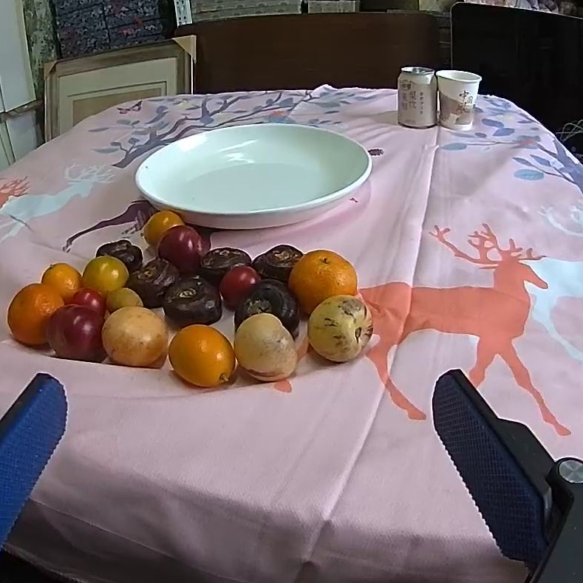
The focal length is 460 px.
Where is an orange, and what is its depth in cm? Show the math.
Position in the image: (202, 359)
Endpoints: (201, 325), (201, 386)
Size in pixels = 386 − 325 = 61 px
Real size ≈ 3.6 cm
Depth = focal length × real size / size in pixels = 460 × 3.6 / 61 = 27.1 cm
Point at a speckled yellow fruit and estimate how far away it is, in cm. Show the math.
Position in the image: (337, 329)
Endpoints: (340, 295), (340, 361)
Size in pixels = 361 − 295 = 66 px
Real size ≈ 4.0 cm
Depth = focal length × real size / size in pixels = 460 × 4.0 / 66 = 27.9 cm
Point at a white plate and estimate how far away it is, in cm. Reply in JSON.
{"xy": [247, 176], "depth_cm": 52.7}
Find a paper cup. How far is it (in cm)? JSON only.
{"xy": [456, 86], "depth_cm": 60.3}
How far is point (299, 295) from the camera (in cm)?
30.3
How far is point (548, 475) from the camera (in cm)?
6.4
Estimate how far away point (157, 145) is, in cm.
68.5
